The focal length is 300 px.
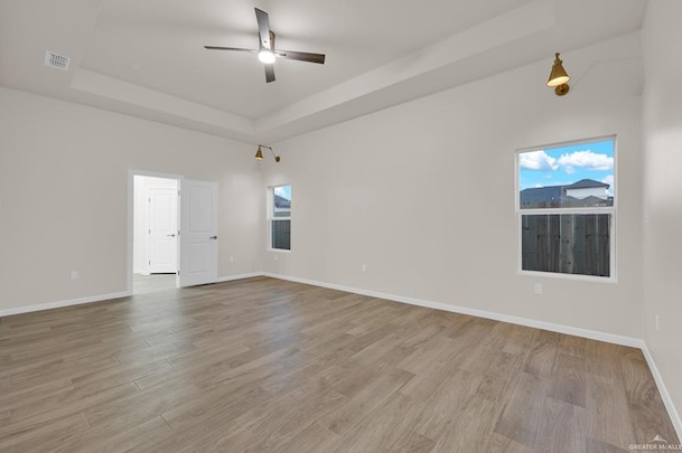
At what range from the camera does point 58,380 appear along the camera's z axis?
7.39 ft

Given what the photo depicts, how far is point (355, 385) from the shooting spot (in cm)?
225

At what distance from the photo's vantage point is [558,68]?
275 cm

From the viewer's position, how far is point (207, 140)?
6065 mm

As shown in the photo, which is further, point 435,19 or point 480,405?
point 435,19

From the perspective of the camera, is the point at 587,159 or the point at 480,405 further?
the point at 587,159

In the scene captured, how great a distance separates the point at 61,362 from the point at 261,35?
3449 mm

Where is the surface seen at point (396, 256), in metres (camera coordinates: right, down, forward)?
(0.86, 0.46, 4.68)

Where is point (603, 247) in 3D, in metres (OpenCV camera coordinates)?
(2.73, 0.22, 3.21)

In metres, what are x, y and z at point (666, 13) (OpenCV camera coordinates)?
(2.17, -1.42, 2.04)

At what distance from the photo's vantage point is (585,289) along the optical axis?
3192 mm

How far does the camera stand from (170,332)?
3284 millimetres

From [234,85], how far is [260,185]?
8.98 feet

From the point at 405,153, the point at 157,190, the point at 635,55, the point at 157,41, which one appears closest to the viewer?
the point at 635,55

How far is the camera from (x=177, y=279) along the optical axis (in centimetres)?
571

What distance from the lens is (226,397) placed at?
2063mm

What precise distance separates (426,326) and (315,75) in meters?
3.70

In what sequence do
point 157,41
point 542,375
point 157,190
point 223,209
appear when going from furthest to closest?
point 157,190, point 223,209, point 157,41, point 542,375

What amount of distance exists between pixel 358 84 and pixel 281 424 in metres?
4.19

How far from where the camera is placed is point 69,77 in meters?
3.72

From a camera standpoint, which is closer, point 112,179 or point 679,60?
point 679,60

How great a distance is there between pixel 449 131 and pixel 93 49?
4611mm

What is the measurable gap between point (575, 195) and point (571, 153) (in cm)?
46
